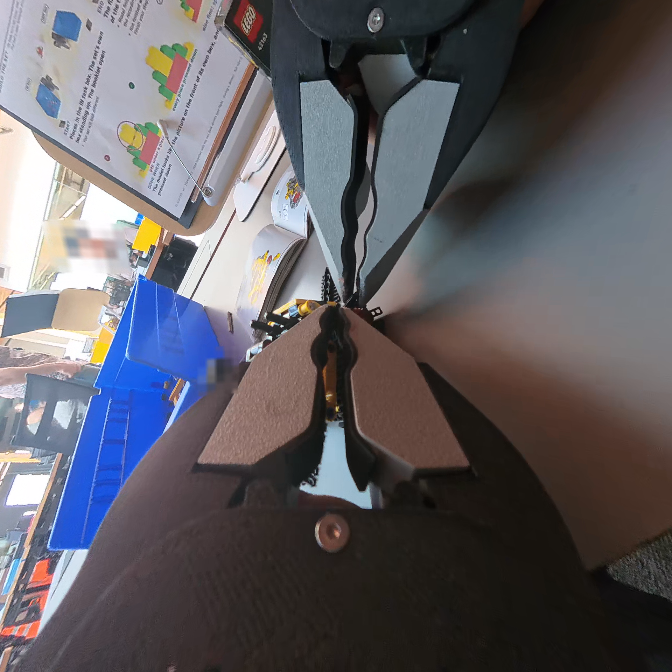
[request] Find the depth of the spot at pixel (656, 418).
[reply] 82 mm.
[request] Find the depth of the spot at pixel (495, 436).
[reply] 71 mm.
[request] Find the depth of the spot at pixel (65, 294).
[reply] 1702 mm.
